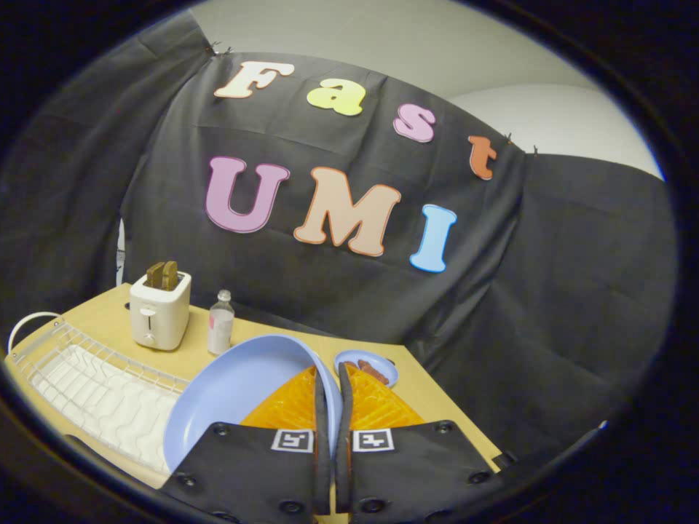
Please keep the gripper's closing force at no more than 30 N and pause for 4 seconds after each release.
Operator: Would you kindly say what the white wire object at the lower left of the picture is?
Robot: A dish rack
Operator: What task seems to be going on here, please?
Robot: The gripper seems to be holding a large blue dish near a white dish rack.
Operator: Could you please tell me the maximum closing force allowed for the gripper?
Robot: 30 N
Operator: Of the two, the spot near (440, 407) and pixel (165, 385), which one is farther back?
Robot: the spot near (440, 407)
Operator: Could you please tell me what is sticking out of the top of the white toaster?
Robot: Slices of brown toast
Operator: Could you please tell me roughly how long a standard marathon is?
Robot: A standard marathon is about 42.2 kilometres long.
